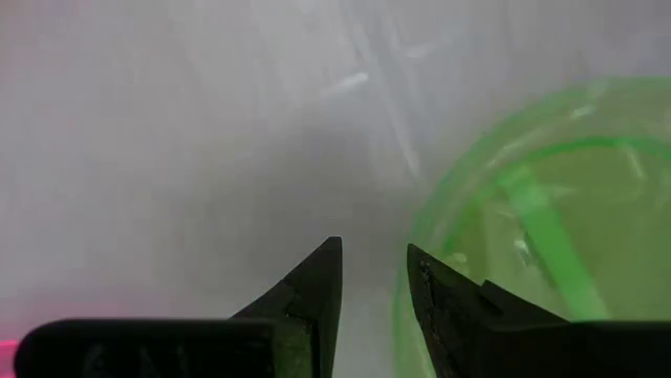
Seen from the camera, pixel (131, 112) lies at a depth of 4.5 in.
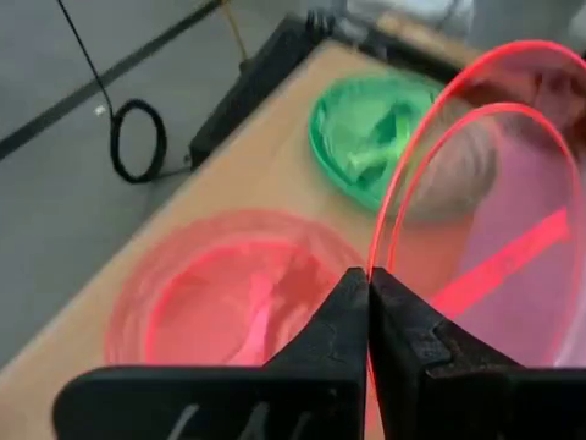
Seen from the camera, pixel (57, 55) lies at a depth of 70.1 in.
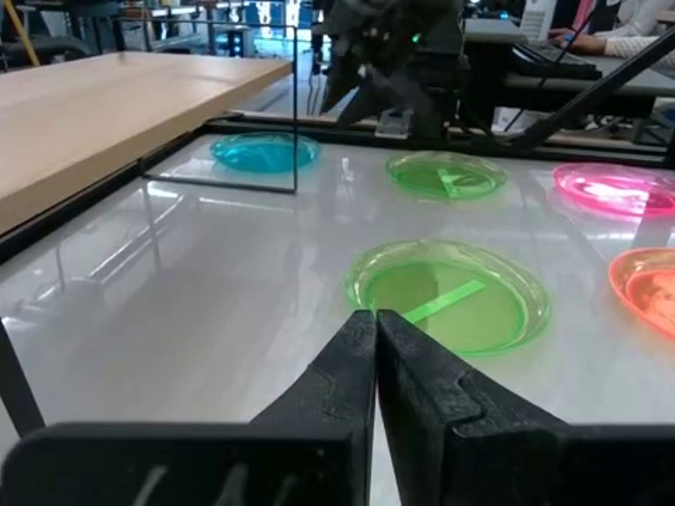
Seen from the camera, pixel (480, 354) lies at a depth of 12.2 in.
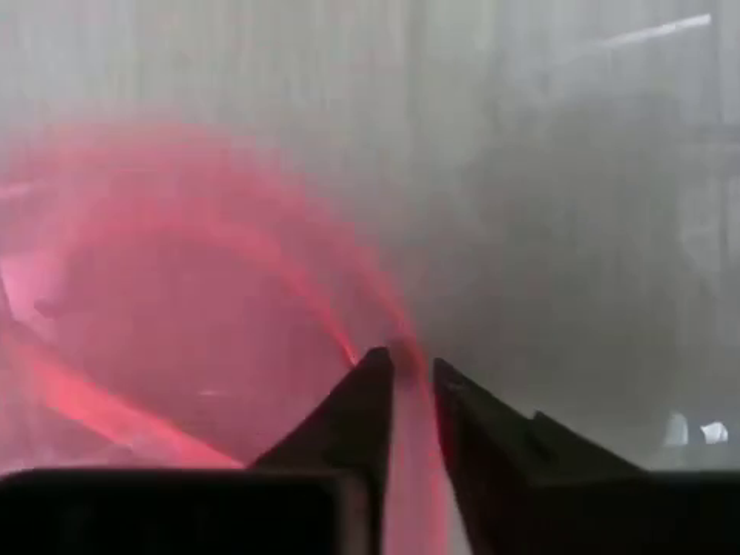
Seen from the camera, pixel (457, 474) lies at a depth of 3.4 in.
